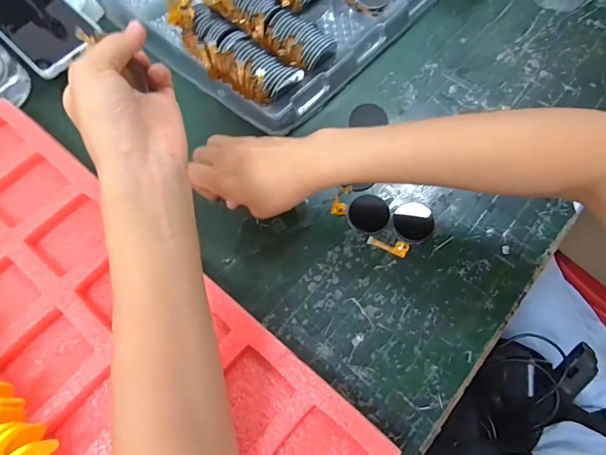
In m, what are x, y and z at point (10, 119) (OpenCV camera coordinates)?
(-0.290, -0.108, 0.414)

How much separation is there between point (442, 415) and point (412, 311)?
0.084 metres

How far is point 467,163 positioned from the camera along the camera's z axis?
0.839ft

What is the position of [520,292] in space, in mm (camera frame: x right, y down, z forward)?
(195, 58, 328)

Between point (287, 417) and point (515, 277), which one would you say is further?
point (515, 277)

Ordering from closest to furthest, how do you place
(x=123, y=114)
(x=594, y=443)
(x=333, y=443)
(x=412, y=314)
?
(x=123, y=114) → (x=333, y=443) → (x=412, y=314) → (x=594, y=443)

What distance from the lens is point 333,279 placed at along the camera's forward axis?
349 mm

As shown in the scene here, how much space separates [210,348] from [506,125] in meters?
0.241

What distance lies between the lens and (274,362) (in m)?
0.302

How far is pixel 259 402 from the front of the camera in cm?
30.5

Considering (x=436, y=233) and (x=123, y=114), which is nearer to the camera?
(x=123, y=114)

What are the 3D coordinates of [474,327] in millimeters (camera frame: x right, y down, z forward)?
(150, 88, 322)

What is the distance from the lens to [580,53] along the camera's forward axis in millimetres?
420

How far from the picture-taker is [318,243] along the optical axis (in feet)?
1.192

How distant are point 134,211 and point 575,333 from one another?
1.816ft

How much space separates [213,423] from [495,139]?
257 mm

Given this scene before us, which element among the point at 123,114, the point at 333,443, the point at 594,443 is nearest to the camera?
the point at 123,114

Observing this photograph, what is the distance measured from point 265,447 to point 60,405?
155mm

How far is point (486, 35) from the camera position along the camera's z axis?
1.452ft

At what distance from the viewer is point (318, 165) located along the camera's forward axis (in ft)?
0.958

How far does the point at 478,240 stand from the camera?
351mm

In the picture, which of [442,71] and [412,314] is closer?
[412,314]

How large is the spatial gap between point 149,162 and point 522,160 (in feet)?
0.764
